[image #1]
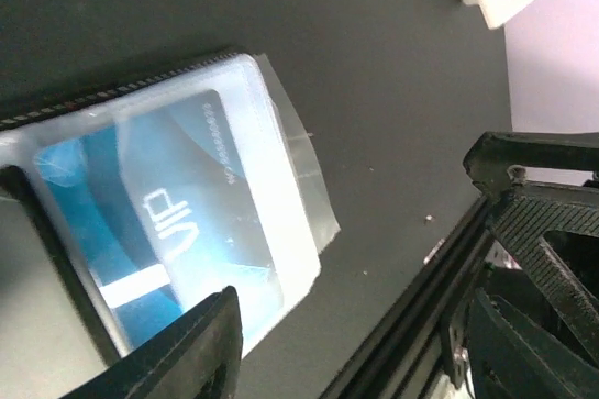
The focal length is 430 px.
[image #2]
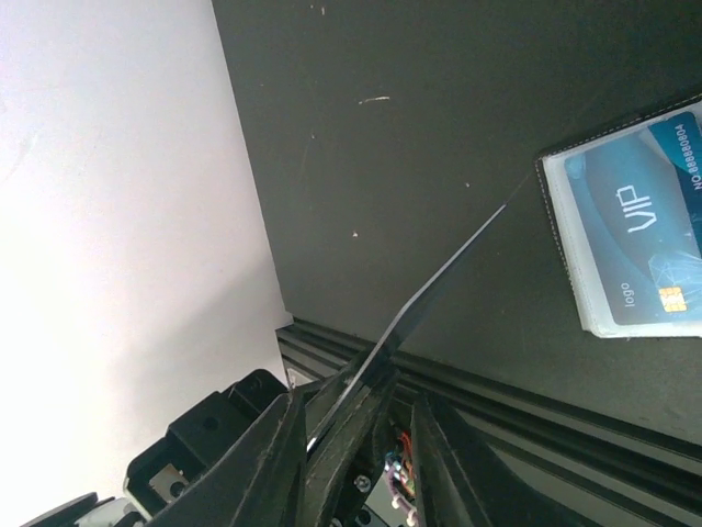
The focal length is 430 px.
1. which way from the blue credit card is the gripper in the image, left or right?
left
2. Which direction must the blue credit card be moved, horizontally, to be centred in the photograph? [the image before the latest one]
right
